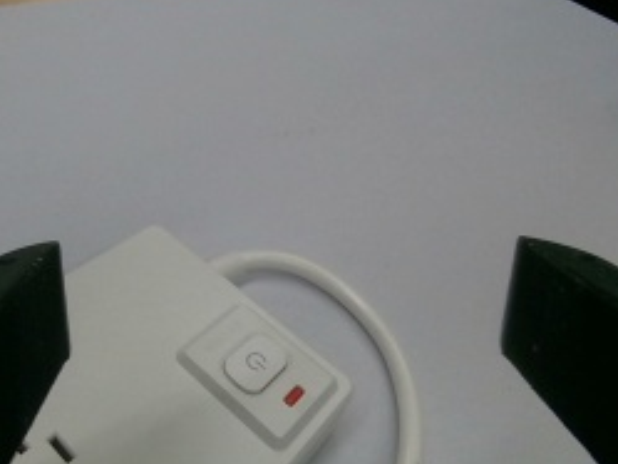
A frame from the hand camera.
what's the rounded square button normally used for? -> switching the power on or off
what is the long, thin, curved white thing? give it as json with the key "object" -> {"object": "cord"}
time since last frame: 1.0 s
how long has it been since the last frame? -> it's been 1.0 s since the last frame.
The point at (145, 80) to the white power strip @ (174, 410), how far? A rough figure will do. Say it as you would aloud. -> Twenty centimetres
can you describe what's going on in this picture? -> a white power strip lies on a plain pale grey surface, with its white cord curving around beside it. it has a power button and a small red rectangle next to it. two dark gripper fingers show at the left and right edges.
